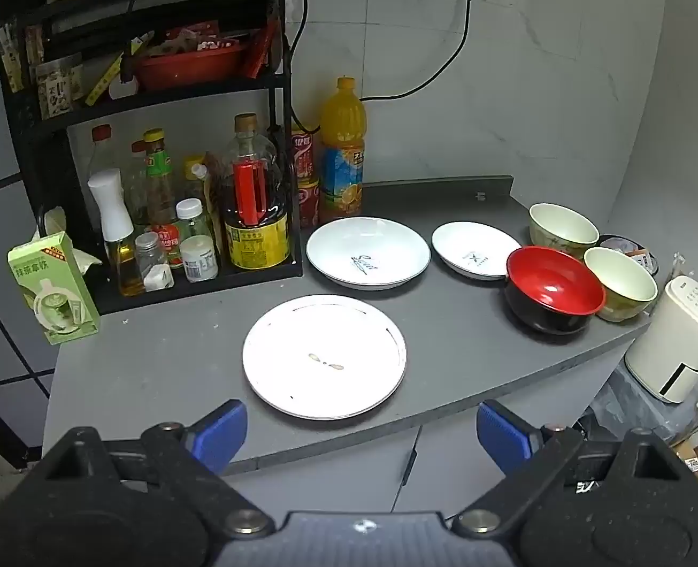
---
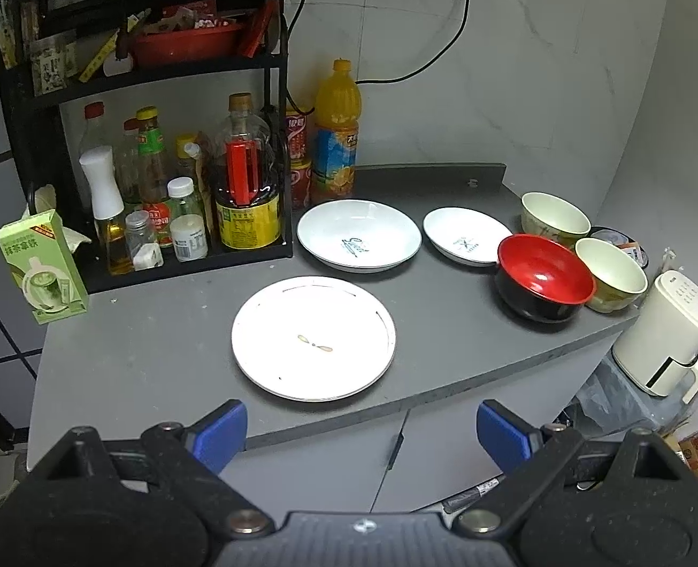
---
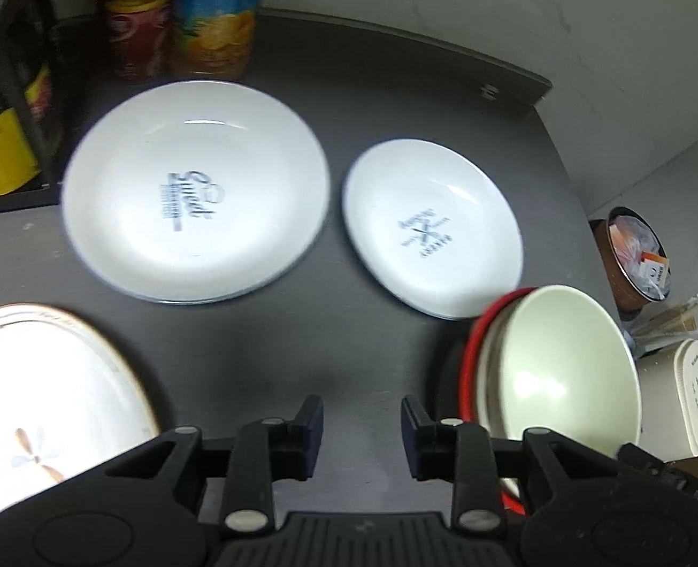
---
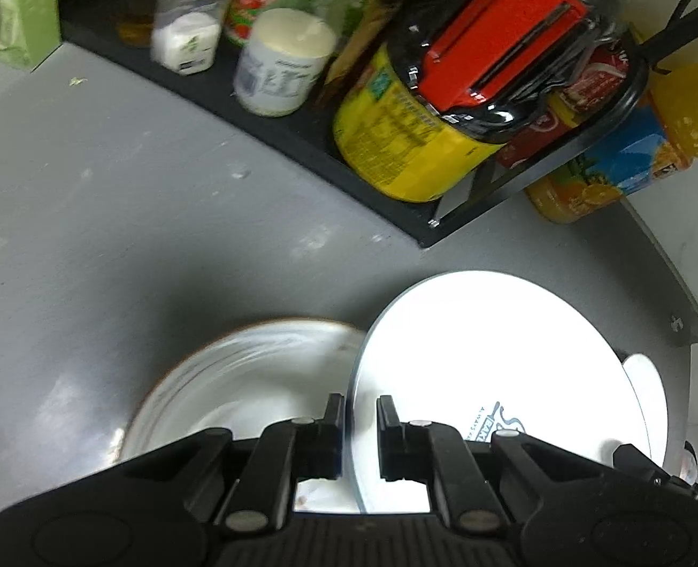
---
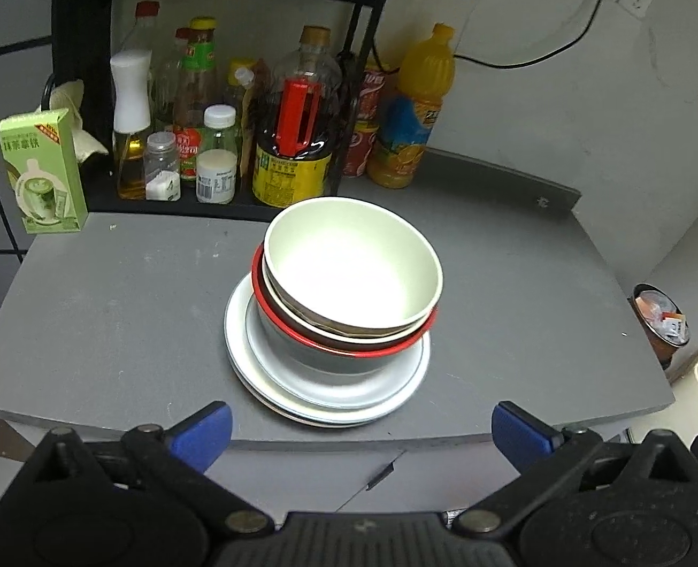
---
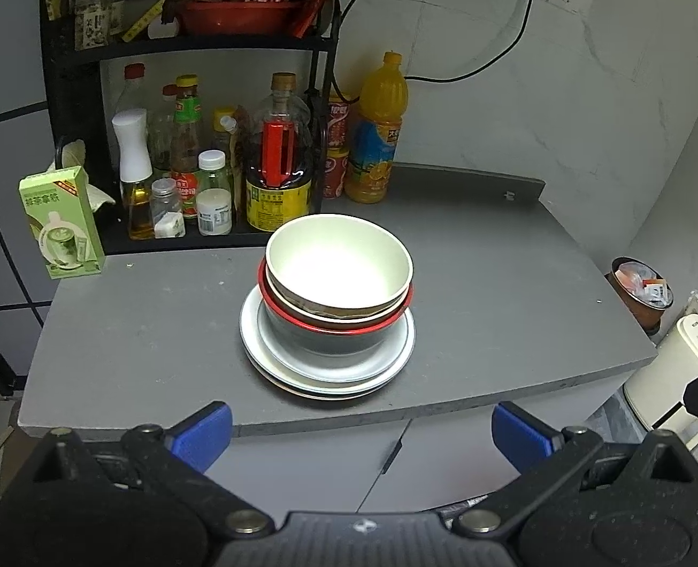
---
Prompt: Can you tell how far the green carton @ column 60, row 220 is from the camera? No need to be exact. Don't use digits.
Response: forty-three centimetres

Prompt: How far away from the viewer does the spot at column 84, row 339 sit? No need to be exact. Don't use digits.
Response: forty-three centimetres

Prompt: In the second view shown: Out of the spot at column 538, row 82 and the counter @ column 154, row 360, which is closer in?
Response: the counter @ column 154, row 360

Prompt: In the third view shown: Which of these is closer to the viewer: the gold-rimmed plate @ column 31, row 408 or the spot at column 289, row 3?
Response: the gold-rimmed plate @ column 31, row 408

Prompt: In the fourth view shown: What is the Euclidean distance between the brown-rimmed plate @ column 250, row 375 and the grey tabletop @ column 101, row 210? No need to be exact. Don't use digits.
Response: thirteen centimetres

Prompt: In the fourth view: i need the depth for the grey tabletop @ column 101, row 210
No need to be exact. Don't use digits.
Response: twenty centimetres

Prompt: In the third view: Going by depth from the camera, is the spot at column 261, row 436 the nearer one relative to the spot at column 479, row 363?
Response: yes

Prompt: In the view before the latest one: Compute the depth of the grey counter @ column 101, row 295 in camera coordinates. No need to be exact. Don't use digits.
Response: thirty-eight centimetres

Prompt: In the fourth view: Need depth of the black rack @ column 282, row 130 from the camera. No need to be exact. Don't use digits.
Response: twenty-four centimetres

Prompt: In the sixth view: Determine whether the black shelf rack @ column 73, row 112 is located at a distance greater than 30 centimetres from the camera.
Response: yes

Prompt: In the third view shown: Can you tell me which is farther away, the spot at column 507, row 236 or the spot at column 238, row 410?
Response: the spot at column 507, row 236

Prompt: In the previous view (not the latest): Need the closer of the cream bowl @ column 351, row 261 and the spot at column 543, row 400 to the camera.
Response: the cream bowl @ column 351, row 261

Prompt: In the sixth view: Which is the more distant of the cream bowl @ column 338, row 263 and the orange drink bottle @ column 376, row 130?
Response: the orange drink bottle

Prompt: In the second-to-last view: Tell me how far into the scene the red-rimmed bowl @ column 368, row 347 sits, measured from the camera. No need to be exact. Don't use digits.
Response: thirty centimetres

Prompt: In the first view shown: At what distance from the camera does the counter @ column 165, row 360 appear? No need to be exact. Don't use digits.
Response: forty-nine centimetres

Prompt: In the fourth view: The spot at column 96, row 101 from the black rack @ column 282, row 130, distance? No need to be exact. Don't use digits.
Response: fourteen centimetres

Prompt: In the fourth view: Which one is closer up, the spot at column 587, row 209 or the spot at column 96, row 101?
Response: the spot at column 96, row 101

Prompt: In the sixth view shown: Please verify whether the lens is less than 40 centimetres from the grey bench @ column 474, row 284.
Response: no

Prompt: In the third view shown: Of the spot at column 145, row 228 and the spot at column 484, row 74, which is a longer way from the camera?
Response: the spot at column 484, row 74

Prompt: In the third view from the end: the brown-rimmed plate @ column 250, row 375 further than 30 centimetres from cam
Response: no

